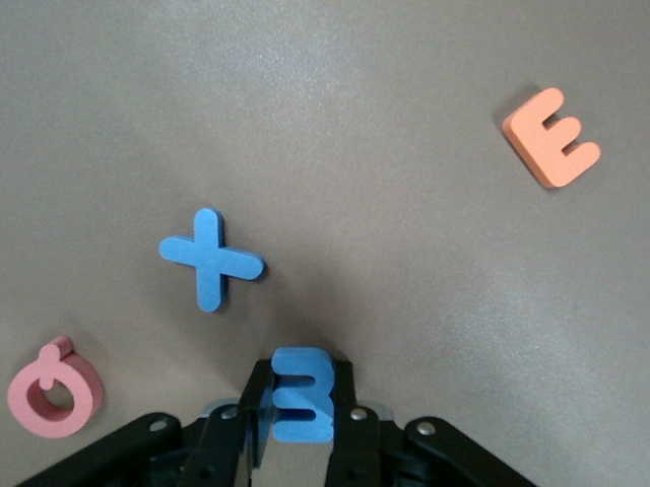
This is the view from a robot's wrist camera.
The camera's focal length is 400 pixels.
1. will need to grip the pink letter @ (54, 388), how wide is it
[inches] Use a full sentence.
The real-world width of the pink letter @ (54, 388) is close to 1.4 inches.
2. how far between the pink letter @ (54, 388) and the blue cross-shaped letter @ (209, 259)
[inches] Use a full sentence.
The estimated distance from the blue cross-shaped letter @ (209, 259) to the pink letter @ (54, 388) is 3.4 inches.
